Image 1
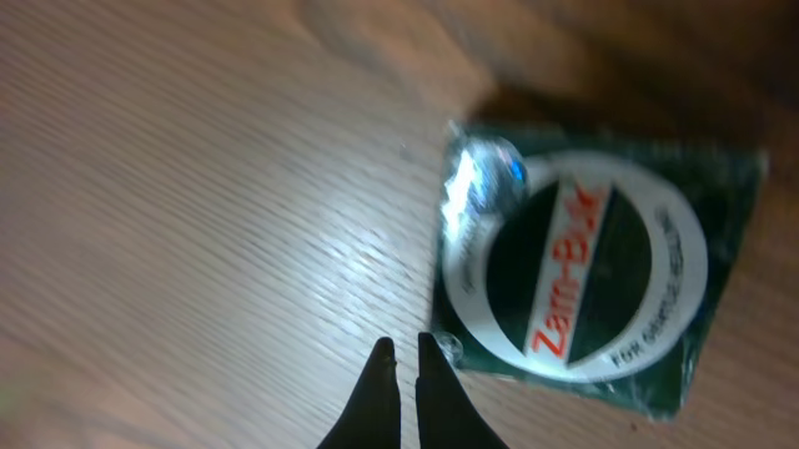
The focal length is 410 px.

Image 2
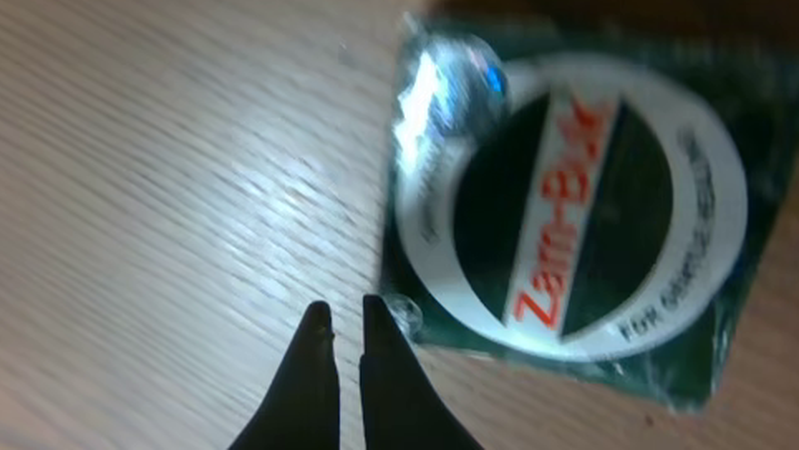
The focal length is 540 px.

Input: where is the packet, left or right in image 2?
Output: right
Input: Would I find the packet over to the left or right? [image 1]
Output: right
